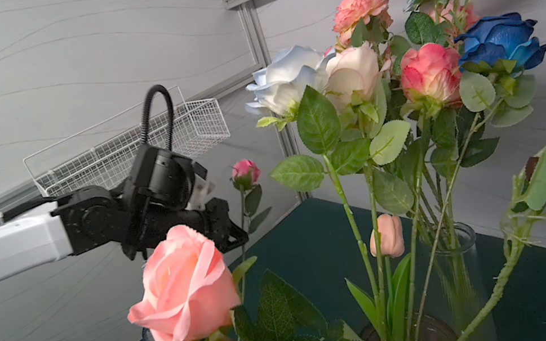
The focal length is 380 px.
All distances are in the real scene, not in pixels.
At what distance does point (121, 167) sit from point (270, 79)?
0.626 metres

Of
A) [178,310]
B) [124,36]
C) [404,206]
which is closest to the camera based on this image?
[178,310]

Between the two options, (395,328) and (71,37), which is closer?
(395,328)

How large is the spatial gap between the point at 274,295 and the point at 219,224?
309mm

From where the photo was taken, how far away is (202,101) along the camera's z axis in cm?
93.9

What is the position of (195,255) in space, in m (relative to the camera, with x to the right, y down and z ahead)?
(-0.043, 0.044, 0.204)

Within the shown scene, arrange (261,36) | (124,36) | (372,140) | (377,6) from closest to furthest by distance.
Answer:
1. (372,140)
2. (377,6)
3. (124,36)
4. (261,36)

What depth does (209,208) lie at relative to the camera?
54.3cm

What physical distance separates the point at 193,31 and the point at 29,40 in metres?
0.390

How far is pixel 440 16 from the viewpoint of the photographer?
19.90 inches

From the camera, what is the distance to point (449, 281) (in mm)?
536

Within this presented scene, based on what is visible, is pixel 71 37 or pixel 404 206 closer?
pixel 404 206

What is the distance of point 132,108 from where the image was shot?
88.7cm

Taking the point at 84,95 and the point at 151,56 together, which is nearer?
the point at 84,95

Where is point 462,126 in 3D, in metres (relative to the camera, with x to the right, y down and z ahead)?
(0.194, -0.041, 0.412)

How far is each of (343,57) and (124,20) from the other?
67.6 centimetres

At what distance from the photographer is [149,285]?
20.2 centimetres

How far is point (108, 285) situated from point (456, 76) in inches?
31.62

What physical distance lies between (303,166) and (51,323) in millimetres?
726

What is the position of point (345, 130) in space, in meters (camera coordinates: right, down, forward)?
(0.071, -0.037, 0.390)

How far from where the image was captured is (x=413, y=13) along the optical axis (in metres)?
0.513

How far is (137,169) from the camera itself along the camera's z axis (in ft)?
1.568

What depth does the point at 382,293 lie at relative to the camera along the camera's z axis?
1.247 feet
